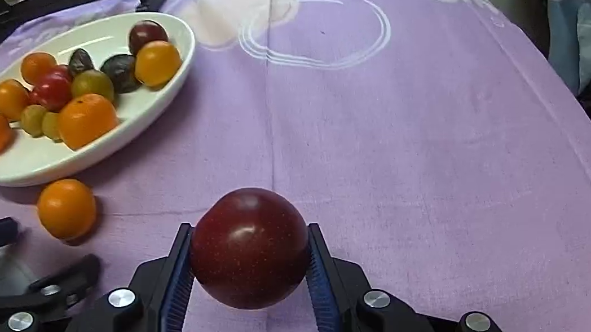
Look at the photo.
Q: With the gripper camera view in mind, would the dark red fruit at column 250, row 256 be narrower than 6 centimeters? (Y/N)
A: Y
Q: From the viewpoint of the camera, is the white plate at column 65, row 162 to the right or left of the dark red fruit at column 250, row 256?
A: Left
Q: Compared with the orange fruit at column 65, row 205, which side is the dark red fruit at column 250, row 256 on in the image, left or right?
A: Right
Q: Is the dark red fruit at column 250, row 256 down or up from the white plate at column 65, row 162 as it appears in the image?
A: Down
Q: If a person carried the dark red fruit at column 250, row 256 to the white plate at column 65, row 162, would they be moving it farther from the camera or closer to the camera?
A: Farther
